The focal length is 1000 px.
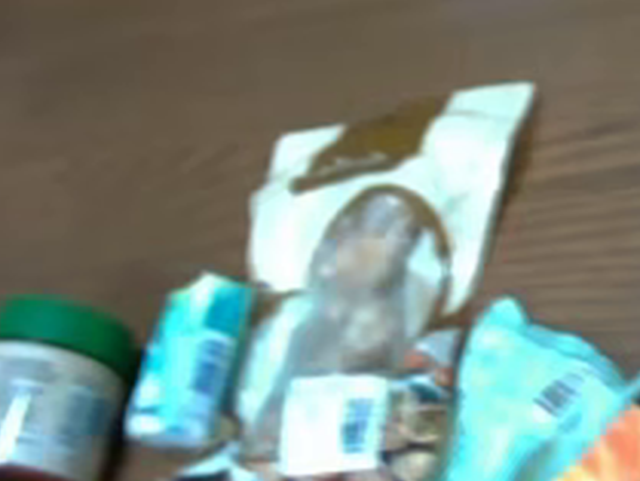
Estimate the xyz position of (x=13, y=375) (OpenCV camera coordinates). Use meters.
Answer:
(-0.135, 0.063, 0.483)

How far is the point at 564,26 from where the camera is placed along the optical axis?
484 mm

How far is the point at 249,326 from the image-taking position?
480 mm

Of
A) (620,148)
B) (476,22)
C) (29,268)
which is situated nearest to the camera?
(620,148)

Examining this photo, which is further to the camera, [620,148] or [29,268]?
[29,268]

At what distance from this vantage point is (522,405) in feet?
1.18

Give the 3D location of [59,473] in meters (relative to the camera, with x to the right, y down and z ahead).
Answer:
(-0.115, 0.106, 0.474)

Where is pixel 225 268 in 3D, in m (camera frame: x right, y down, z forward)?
(-0.046, 0.015, 0.538)

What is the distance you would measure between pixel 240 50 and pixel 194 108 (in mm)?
44

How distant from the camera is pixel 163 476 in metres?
0.49

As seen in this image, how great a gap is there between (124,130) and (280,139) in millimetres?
133

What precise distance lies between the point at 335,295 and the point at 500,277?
7.2 centimetres

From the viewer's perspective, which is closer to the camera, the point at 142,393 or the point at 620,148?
the point at 620,148

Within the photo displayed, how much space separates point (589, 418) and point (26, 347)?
0.27 meters

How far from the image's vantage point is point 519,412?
0.36m

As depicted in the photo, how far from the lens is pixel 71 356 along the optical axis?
0.49 m

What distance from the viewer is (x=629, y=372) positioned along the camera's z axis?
370 mm

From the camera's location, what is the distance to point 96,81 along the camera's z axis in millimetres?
700

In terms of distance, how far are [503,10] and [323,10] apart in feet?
0.41

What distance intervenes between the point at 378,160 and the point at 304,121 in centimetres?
10.1

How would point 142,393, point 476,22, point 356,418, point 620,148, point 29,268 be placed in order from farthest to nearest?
1. point 29,268
2. point 476,22
3. point 142,393
4. point 620,148
5. point 356,418

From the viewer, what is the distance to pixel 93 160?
65.7 cm
